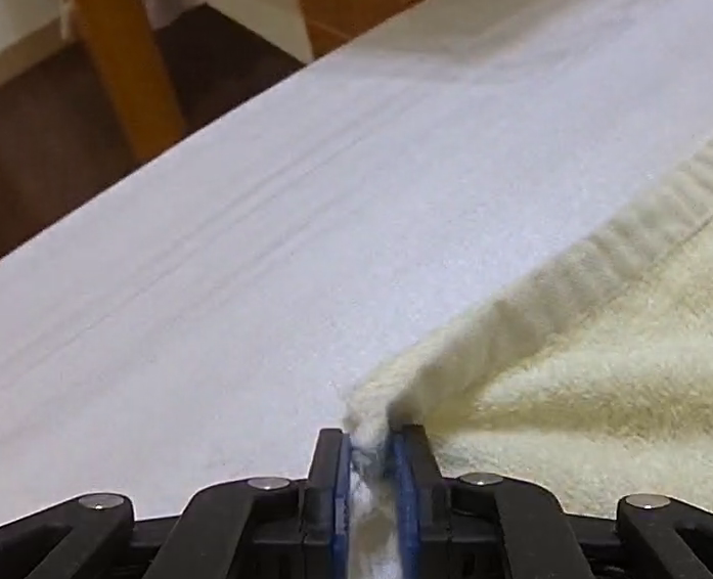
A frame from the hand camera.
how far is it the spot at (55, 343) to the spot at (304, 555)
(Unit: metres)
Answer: 0.149
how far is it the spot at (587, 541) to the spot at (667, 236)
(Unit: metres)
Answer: 0.130
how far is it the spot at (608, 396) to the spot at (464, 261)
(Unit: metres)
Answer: 0.064
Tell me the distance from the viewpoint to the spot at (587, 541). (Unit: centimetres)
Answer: 9.3
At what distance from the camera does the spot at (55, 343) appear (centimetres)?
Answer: 22.4
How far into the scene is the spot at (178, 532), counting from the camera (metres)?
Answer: 0.088
